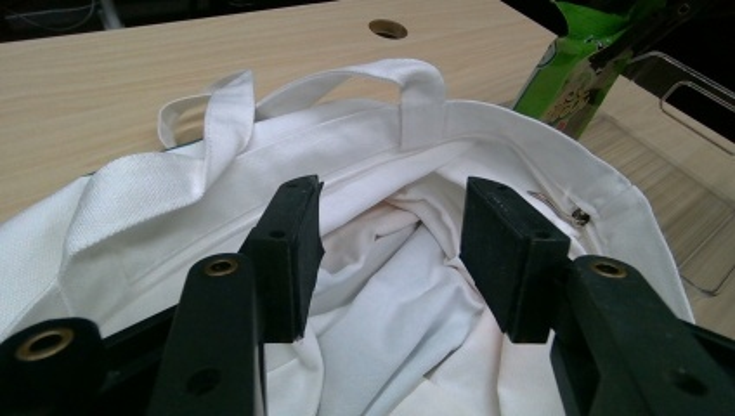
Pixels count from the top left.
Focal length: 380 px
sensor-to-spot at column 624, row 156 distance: 37.9 cm
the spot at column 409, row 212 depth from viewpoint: 24.9 cm
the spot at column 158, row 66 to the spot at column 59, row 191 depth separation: 18.5 cm
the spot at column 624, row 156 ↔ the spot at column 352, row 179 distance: 32.2 cm
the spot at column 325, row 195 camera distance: 20.1 cm
